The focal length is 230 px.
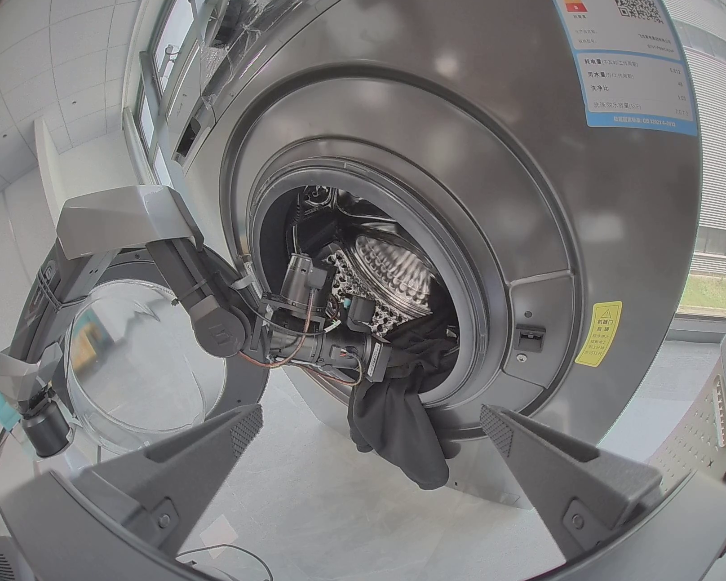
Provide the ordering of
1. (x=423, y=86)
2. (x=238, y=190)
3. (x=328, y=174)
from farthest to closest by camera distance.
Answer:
(x=238, y=190) → (x=328, y=174) → (x=423, y=86)

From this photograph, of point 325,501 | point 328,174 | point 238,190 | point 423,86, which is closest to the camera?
point 423,86

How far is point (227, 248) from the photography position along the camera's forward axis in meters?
0.358

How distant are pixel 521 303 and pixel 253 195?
292mm

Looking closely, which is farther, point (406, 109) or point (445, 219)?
point (445, 219)

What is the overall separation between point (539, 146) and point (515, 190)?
1.07 inches

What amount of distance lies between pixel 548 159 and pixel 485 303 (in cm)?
10.4

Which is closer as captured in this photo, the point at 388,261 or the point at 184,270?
the point at 184,270

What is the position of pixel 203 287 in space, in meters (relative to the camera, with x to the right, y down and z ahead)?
(-0.158, -0.003, 0.205)

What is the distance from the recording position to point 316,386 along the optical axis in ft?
1.449

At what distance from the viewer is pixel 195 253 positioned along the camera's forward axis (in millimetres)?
204

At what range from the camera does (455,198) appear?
5.29 inches

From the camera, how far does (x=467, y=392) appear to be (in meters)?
0.215

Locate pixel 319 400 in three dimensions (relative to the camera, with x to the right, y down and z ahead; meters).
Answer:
(-0.098, 0.249, 0.496)

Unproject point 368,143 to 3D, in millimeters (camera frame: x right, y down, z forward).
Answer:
(4, -101, 145)

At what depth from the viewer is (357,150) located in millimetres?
153

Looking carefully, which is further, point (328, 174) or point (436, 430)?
point (436, 430)

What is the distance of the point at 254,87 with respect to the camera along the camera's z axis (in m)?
0.154

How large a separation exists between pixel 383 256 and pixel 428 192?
41.5 centimetres

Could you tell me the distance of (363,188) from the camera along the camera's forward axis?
162 millimetres

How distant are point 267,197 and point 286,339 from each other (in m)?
0.155

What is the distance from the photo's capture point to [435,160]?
0.127 meters

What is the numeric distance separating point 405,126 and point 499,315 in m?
0.144
